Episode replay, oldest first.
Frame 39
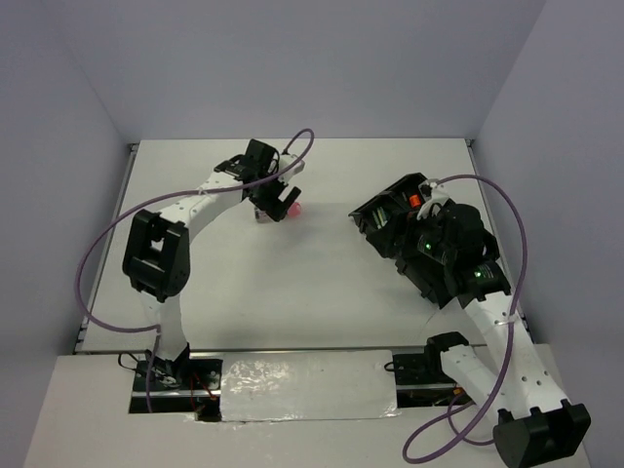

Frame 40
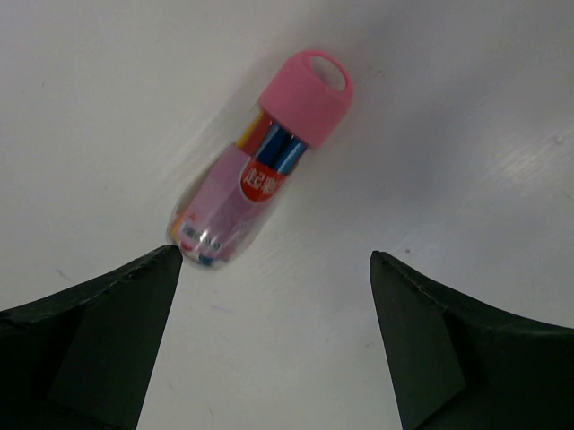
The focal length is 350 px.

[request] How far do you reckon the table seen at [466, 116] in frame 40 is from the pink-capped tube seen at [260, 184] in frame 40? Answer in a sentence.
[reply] It's about 0.127 metres.
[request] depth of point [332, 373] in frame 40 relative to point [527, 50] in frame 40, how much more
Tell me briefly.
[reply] About 0.075 metres further away.
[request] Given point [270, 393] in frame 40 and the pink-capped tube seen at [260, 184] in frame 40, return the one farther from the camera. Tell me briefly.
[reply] Looks like point [270, 393] in frame 40.
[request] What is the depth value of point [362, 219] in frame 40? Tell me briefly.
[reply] 0.227 metres or so.
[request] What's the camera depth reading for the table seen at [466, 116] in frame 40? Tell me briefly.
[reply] Somewhere near 0.203 metres.
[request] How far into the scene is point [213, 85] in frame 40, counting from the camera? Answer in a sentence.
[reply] The camera is 0.210 metres from point [213, 85] in frame 40.
